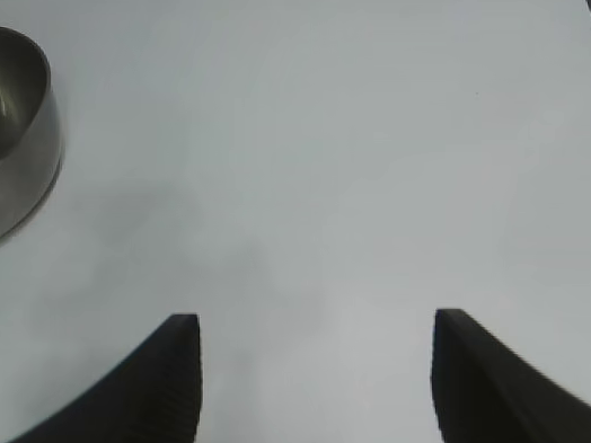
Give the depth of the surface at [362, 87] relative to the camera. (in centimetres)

Around 53.6 centimetres.

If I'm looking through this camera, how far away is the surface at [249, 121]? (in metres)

Around 0.510 metres.

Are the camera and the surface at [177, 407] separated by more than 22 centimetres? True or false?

False.

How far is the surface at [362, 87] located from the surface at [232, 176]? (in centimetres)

Around 16.0 centimetres.

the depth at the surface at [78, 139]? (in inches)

Around 19.7 inches.

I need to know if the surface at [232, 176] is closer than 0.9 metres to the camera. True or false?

True.

